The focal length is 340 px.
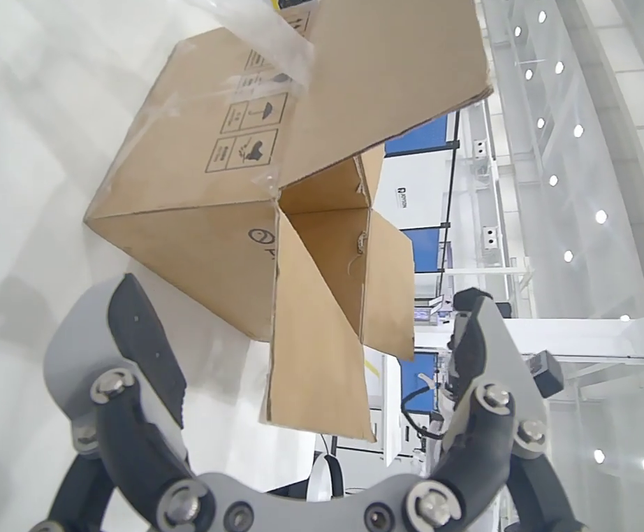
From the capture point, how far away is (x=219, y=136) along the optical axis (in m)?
0.241

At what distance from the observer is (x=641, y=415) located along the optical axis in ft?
15.581

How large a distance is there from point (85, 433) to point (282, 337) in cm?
10.0

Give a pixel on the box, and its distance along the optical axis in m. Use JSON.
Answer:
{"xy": [203, 193], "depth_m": 0.216}

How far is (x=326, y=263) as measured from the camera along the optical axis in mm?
518

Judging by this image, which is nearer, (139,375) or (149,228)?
(139,375)

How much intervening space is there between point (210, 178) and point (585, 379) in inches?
315.80

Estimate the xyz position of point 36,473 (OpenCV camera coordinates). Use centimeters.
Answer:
(-18.8, 13.6, 19.5)

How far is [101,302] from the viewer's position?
3.51 inches

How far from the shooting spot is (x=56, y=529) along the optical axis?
0.060 m

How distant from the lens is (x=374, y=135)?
0.170 metres

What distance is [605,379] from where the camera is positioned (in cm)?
563.7

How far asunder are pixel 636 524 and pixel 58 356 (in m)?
7.363

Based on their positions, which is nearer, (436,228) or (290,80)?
(290,80)

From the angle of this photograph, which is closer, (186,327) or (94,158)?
(94,158)

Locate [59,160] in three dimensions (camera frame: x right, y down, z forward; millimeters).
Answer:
(-188, -76, 228)

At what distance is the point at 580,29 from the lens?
5677 mm

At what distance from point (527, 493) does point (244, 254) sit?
215 mm
